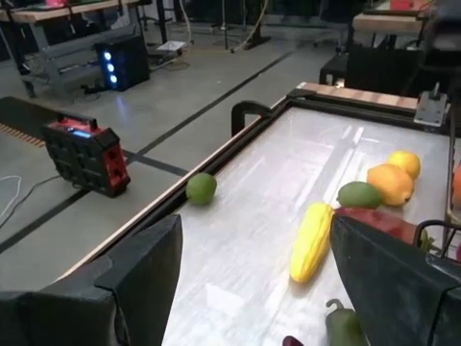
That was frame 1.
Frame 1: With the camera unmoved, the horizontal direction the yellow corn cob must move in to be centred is left.
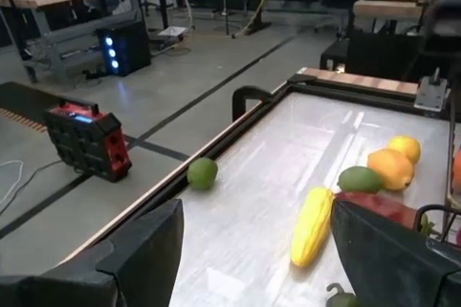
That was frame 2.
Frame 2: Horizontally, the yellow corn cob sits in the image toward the right.
